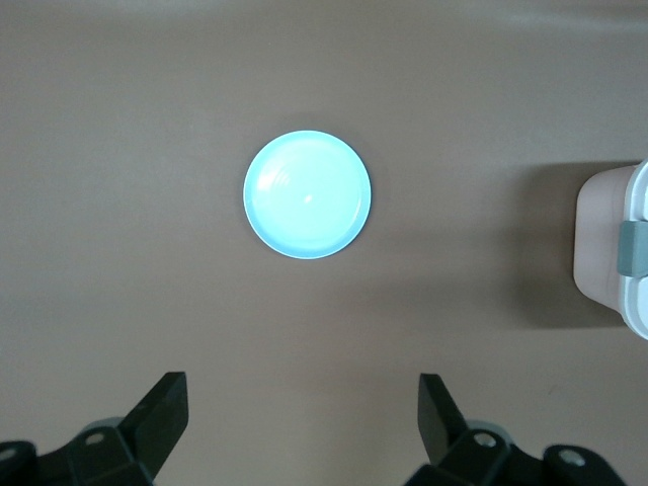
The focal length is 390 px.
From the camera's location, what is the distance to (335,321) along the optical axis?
0.614m

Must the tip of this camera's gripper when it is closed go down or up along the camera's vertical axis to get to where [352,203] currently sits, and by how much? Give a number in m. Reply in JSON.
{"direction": "up", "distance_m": 0.128}

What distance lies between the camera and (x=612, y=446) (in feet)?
2.114

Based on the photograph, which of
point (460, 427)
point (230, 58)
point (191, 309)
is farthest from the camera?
point (191, 309)

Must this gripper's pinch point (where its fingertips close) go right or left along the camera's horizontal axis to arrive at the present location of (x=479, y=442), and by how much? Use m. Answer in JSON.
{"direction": "right", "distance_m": 0.051}

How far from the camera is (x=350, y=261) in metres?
0.603

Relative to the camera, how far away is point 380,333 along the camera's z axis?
2.024 feet

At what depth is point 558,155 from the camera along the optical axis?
1.922 feet

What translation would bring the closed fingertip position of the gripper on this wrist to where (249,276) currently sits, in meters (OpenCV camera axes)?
(-0.109, -0.017, 0.440)

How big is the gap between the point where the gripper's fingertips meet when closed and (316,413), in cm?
51.1

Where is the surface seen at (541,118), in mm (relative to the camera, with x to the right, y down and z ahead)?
(318, -191, 579)

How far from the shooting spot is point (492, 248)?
0.602 metres

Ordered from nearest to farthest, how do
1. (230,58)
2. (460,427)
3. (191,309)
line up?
(460,427), (230,58), (191,309)

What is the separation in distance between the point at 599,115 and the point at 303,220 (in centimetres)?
46.9

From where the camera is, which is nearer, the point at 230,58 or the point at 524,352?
the point at 230,58

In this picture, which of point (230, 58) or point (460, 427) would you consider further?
point (230, 58)

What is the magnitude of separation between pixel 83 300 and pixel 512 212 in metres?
0.676

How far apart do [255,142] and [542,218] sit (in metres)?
0.449

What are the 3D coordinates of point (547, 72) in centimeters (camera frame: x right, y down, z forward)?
(32.3, -25.7, 57.1)

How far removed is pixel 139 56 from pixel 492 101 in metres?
0.520

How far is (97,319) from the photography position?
2.000 feet

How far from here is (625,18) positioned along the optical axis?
56.3 cm

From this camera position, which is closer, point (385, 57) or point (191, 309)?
point (385, 57)

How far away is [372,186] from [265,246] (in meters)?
0.184

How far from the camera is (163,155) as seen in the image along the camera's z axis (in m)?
0.581

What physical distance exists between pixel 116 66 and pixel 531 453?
2.905 feet

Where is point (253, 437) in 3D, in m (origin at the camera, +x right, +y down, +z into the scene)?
(-0.120, 0.310, 0.636)
